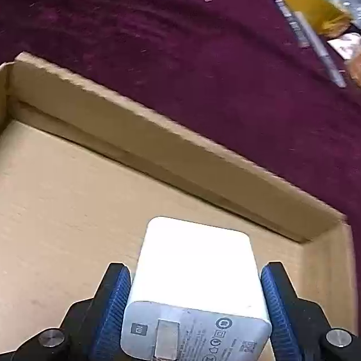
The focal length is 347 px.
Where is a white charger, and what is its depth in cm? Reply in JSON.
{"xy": [199, 289], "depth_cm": 10.1}
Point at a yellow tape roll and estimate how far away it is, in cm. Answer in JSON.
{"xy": [314, 0], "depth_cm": 41.3}
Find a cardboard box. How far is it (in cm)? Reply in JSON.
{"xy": [168, 157], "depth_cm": 16.7}
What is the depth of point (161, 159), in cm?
16.8
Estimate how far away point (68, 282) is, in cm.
13.5
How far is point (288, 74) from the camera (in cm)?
32.5
